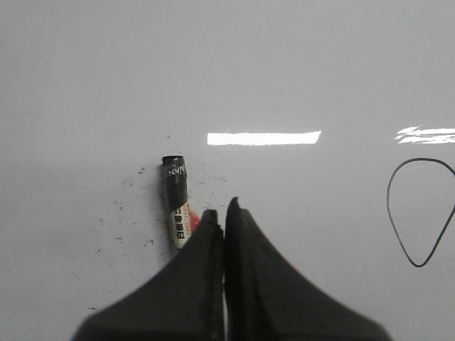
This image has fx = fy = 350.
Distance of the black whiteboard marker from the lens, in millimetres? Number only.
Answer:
310
